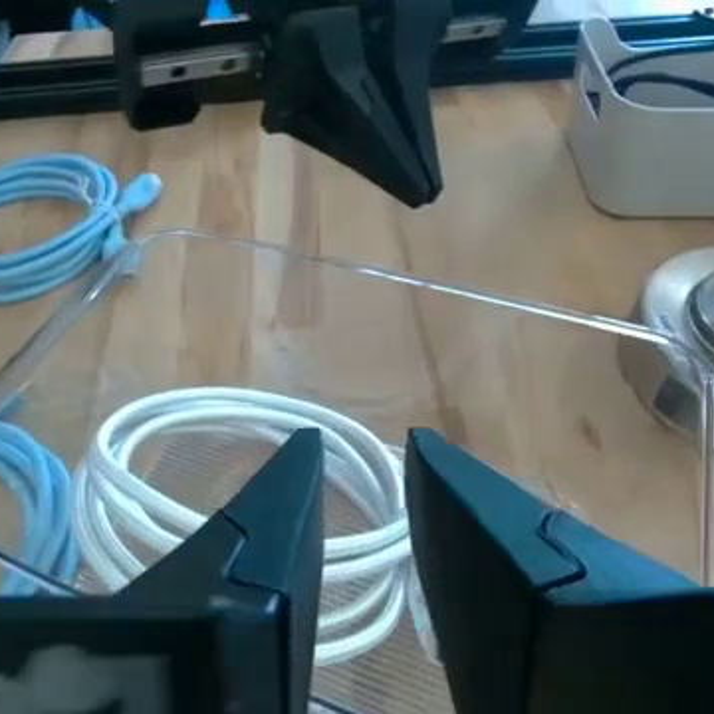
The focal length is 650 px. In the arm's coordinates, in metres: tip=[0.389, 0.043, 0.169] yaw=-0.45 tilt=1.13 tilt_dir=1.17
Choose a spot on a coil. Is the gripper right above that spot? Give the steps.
Coil: pixel (221, 467)
Going straight down, the gripper lands: below the image
Error right in the image ≈ -0.075 m
Error up in the image ≈ 0.119 m
Image right, in the arm's axes = (cos(yaw), sin(yaw)) = (cos(-0.45), sin(-0.45)) = (0.900, -0.435)
Image up, in the arm's axes = (-sin(yaw), cos(yaw)) = (0.435, 0.900)
Move = error right · image right + error up · image up = -0.075 · (0.900, -0.435) + 0.119 · (0.435, 0.900) = (-0.016, 0.140) m
New position = tip + move = (0.389, 0.043) + (-0.016, 0.140) = (0.373, 0.183) m
Length of the move = √((-0.016)² + 0.140²) = 0.141 m
Lined up (within 0.02 m)? 0.141 ≥ 0.02, so no
